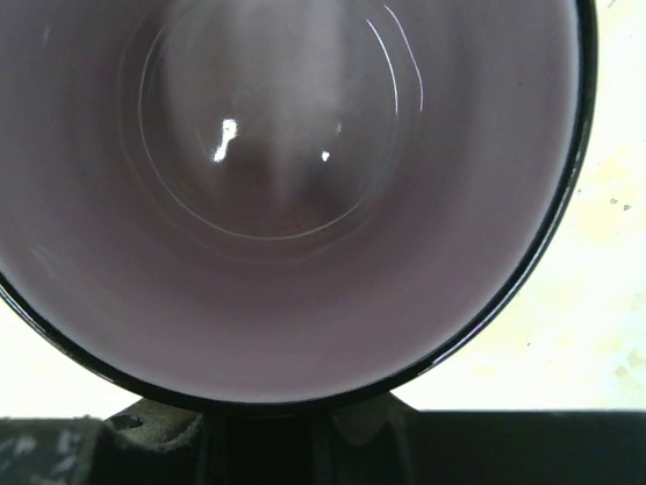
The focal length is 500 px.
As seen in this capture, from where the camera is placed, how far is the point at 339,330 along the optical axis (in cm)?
9.6

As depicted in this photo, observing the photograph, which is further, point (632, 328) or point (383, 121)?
point (632, 328)

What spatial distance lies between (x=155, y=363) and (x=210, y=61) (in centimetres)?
8.8

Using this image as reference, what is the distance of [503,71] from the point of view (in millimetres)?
93

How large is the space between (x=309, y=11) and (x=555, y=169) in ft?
0.274

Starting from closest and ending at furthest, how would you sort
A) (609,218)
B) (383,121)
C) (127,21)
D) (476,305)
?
(476,305) < (127,21) < (383,121) < (609,218)

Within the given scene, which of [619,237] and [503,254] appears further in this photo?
[619,237]

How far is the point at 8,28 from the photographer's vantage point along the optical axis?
8.2cm

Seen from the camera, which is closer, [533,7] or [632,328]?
[533,7]

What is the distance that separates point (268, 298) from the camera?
0.364 ft

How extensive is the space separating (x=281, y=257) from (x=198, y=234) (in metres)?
0.023

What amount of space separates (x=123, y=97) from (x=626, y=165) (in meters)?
0.159

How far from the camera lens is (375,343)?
0.088 metres

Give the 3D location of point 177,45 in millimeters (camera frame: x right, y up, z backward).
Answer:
(-39, 52, -131)

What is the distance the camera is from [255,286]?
116mm

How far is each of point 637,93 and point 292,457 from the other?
0.155 m

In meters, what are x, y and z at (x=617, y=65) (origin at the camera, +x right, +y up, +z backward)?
(0.091, 0.055, -0.162)

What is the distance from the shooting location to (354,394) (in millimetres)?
81

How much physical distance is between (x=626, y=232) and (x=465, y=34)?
117 millimetres

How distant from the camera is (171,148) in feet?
0.448

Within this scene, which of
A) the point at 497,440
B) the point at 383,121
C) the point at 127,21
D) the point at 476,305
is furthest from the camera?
the point at 383,121

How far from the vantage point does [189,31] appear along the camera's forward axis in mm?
131

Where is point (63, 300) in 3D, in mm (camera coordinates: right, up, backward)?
(-43, -10, -80)
